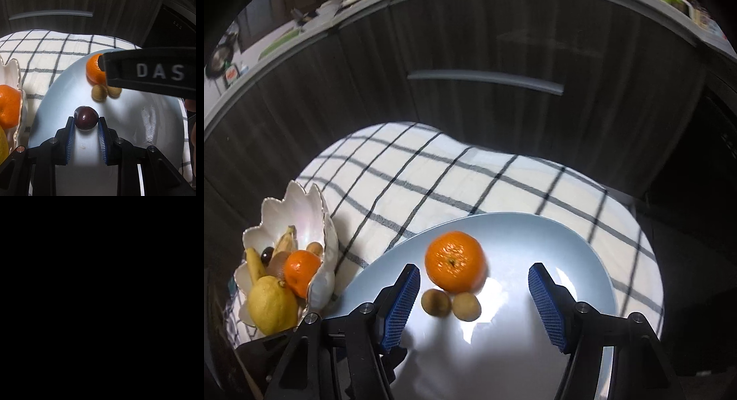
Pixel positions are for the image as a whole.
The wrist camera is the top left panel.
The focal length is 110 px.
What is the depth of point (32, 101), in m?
0.153
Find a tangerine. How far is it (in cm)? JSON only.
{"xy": [2, 106], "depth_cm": 7.8}
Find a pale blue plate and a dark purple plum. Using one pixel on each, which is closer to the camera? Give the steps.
Pale blue plate: pixel (150, 132), depth ≈ 14.3 cm
Dark purple plum: pixel (86, 117), depth ≈ 11.0 cm
Comparison: 11.0 < 14.3
Closer to the camera: dark purple plum
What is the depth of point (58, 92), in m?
0.146
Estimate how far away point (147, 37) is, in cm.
61.4
